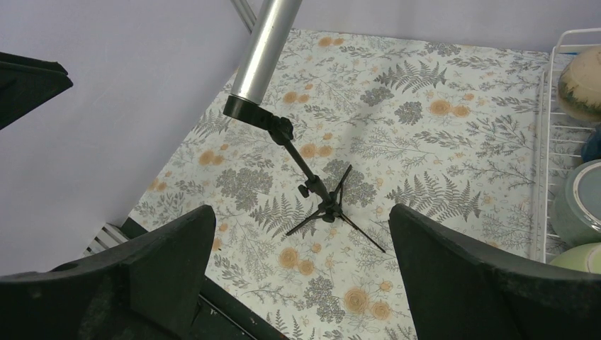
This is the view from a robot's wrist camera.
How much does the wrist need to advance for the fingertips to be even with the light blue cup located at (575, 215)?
roughly 4 in
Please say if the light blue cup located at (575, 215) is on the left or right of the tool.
right
